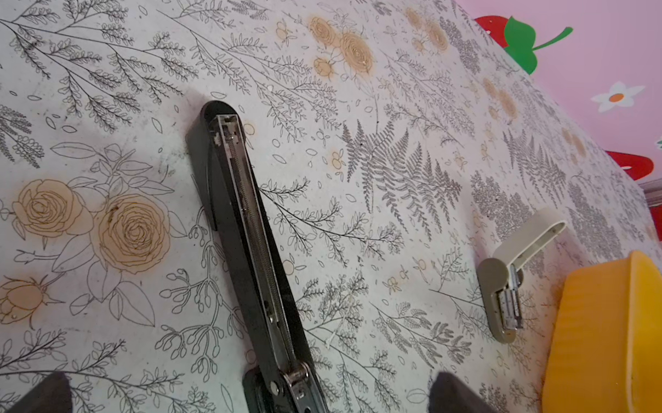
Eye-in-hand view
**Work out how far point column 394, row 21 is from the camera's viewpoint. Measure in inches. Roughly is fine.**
Approx. 17 in.

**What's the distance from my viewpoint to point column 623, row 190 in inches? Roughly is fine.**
Approx. 31 in.

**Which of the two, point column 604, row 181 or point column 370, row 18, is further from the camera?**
Point column 604, row 181.

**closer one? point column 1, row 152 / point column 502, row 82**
Point column 1, row 152.

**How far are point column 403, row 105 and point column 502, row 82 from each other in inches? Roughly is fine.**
Approx. 10 in.

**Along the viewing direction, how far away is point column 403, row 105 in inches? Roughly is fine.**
Approx. 15 in.

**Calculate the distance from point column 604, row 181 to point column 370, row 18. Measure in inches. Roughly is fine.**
Approx. 21 in.

